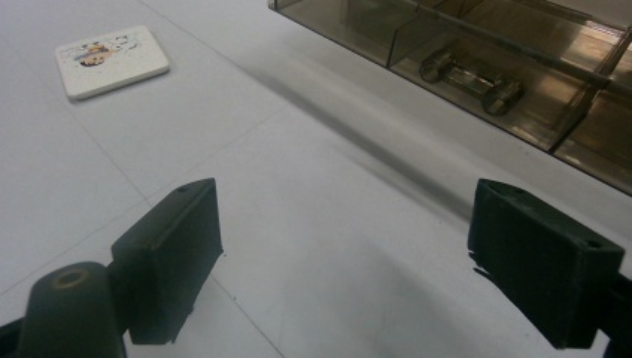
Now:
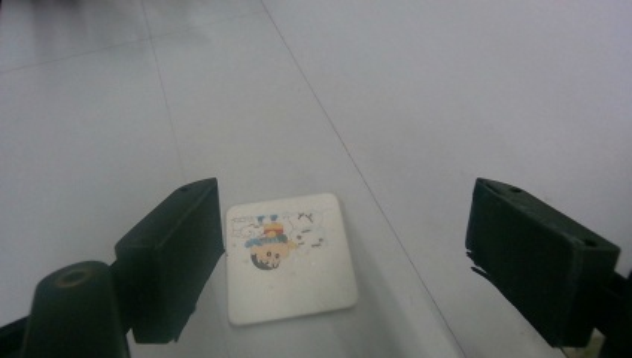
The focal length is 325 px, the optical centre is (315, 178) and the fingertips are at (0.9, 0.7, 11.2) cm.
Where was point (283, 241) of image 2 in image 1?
[104, 51]
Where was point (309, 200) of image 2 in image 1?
[124, 31]
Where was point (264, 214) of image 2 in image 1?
[87, 43]
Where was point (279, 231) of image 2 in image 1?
[101, 48]
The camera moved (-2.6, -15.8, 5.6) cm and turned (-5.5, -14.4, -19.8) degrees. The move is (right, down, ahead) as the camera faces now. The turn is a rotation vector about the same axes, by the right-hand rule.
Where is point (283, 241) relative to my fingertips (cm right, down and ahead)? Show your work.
Match in image 1: (104, 51)
Lens distortion: small
Corrected for the turn = (104, 51) rotated by (5.5, 14.4, 19.8) degrees = (252, -19)
Disparity in y = -19 − 241 = -260 px
Pixels from centre = -19 − 178 = -197 px
Depth = (focal length × move down − pixels from centre × move ahead) / disparity = (325 × (-15.8) − (-197) × 5.6) / (-260) = (-5135 − (-1103.2)) / (-260) = -4031.8 / (-260) = 15.5 cm
Right of the camera = (x − centre x) × depth / focal length = (283 − 315) × 15.5 / 325 = -1.5 cm
Down from the camera = (y − centre y) × depth / focal length = (241 − 178) × 15.5 / 325 = 3.0 cm
From the fingertips = (right, down, depth) − fingertips = (-1.5, 3.0, 15.5) − (0.9, 0.7, 11.2) = (-2.4, 2.3, 4.3) cm
Would closing now pinch that exact spot? no
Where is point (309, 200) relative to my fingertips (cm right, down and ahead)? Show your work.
Match in image 1: (124, 31)
Lens distortion: small
Corrected for the turn = (124, 31) rotated by (5.5, 14.4, 19.8) degrees = (274, -34)
Disparity in y = -34 − 200 = -234 px
Pixels from centre = -34 − 178 = -212 px
Depth = (focal length × move down − pixels from centre × move ahead) / disparity = (325 × (-15.8) − (-212) × 5.6) / (-234) = (-5135 − (-1187.2)) / (-234) = -3947.8 / (-234) = 16.9 cm
Right of the camera = (x − centre x) × depth / focal length = (309 − 315) × 16.9 / 325 = -0.3 cm
Down from the camera = (y − centre y) × depth / focal length = (200 − 178) × 16.9 / 325 = 1.1 cm
From the fingertips = (right, down, depth) − fingertips = (-0.3, 1.1, 16.9) − (0.9, 0.7, 11.2) = (-1.2, 0.4, 5.7) cm
Would closing now pinch that exact spot? no
